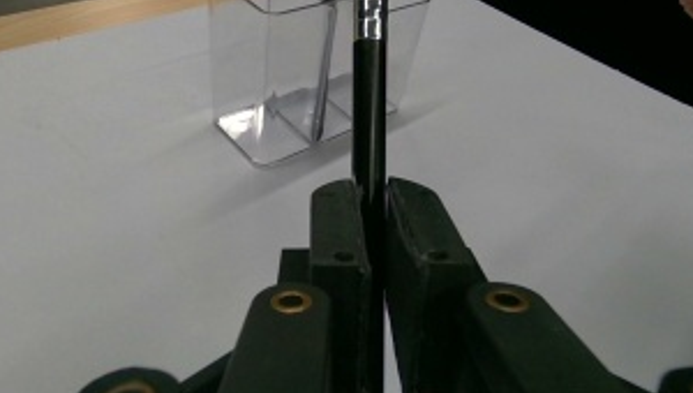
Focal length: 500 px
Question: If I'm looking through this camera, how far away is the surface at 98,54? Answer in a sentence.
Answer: The surface at 98,54 sits 36.6 cm from the camera.

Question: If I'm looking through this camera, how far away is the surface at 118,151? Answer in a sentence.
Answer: The surface at 118,151 sits 29.9 cm from the camera.

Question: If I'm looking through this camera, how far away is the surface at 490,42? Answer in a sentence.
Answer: The surface at 490,42 sits 48.1 cm from the camera.

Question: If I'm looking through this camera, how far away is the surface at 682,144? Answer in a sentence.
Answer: The surface at 682,144 sits 40.3 cm from the camera.

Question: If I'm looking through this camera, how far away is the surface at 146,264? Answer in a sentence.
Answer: The surface at 146,264 sits 24.6 cm from the camera.

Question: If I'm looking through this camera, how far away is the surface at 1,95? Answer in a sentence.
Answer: The surface at 1,95 sits 31.7 cm from the camera.

